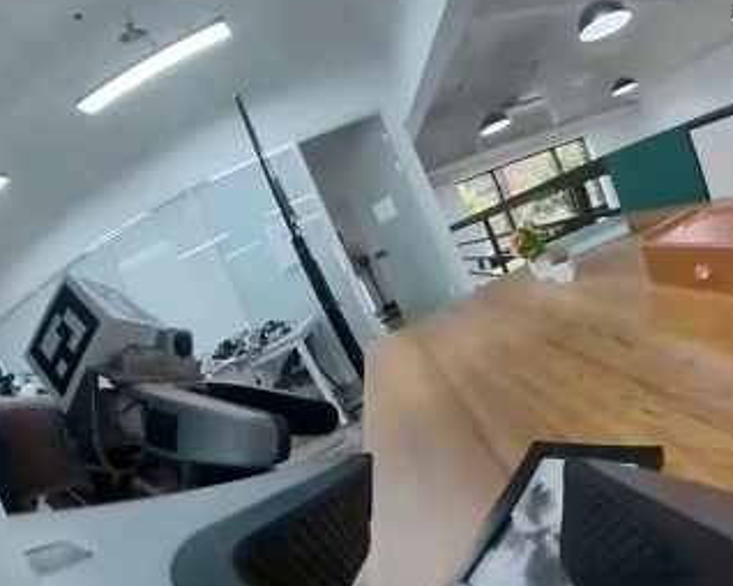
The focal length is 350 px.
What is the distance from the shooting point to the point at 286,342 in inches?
100.61

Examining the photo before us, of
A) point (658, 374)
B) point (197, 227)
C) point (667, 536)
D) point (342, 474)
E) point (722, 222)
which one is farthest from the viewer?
point (197, 227)

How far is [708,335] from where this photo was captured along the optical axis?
0.816ft

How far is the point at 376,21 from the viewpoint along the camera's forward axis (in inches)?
117.17

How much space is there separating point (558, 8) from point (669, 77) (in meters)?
3.018

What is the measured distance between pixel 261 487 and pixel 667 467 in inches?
10.39

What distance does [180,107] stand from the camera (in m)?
3.333

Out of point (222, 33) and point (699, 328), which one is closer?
point (699, 328)

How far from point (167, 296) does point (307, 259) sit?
2917 millimetres

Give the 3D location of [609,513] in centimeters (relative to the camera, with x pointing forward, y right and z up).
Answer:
(5.5, 4.9, -4.8)

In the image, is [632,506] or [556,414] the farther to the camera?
[556,414]

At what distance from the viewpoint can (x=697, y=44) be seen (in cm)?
315.9

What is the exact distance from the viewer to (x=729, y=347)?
21.6 centimetres

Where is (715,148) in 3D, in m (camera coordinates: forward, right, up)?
(0.537, 0.825, 0.371)

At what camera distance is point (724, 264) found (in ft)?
0.882

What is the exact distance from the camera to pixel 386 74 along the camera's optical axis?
3290 millimetres

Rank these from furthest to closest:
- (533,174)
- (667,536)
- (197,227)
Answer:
1. (533,174)
2. (197,227)
3. (667,536)

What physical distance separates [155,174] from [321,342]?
7.886 ft

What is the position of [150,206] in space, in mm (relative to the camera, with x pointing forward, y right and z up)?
(3428, -2214, 847)

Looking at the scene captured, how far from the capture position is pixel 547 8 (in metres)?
3.230

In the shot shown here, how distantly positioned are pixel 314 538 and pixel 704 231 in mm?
542

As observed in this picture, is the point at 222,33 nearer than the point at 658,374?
No

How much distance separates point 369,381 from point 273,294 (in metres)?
2.936
